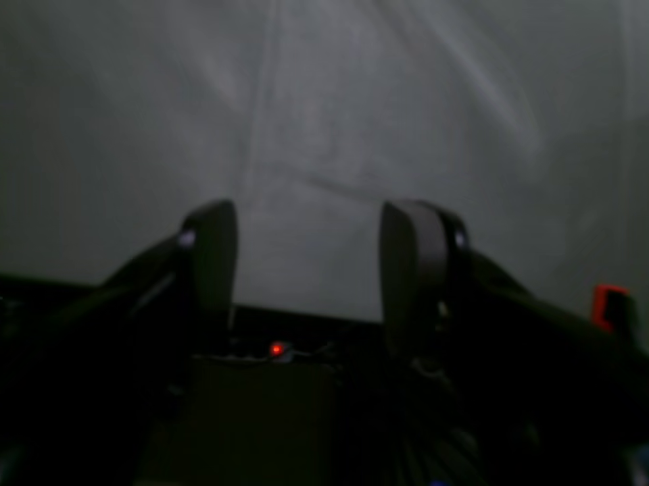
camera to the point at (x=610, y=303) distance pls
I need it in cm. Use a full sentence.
From where the picture was taken, the point at (x=610, y=303) is about 23.1 cm away.

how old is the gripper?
i can't tell its age from a photo.

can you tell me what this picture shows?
a dark, blurry view of two black gripper fingers in front of a creased grey surface, with a small glowing red light below and a red and black object off to the right.

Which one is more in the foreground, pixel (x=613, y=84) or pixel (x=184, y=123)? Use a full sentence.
The nearer to the camera, of pixel (x=613, y=84) and pixel (x=184, y=123), is pixel (x=184, y=123).

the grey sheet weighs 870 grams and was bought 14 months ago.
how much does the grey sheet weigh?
it weighs 870 grams.

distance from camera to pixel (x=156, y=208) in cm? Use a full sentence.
Relative to the camera, pixel (x=156, y=208) sits at a depth of 20.5 cm.

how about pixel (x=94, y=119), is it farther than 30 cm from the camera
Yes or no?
no

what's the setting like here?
it's a dim, dark scene with a big grey sheet-like surface filling the upper part.

